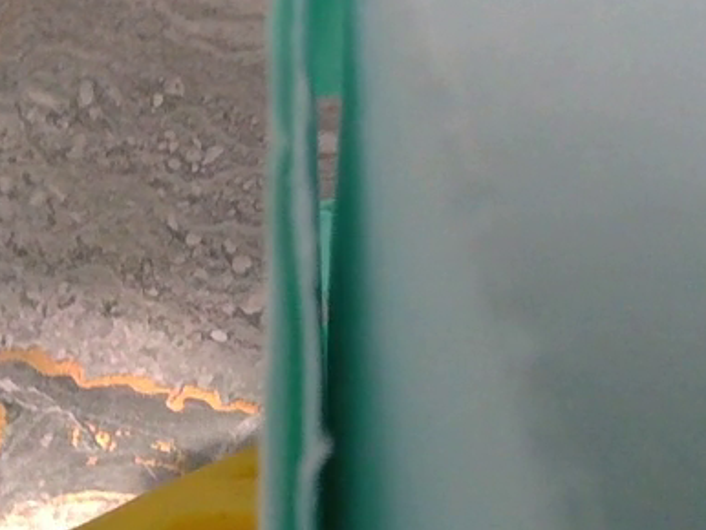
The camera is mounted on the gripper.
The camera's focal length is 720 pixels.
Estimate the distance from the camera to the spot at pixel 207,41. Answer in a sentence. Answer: It's about 0.114 meters away.
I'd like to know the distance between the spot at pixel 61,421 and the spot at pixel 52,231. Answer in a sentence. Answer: I get 0.033 meters.
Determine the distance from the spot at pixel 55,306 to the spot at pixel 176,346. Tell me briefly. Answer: Looks like 0.021 meters.
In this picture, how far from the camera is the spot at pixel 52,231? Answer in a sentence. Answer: The camera is 0.113 meters from the spot at pixel 52,231.
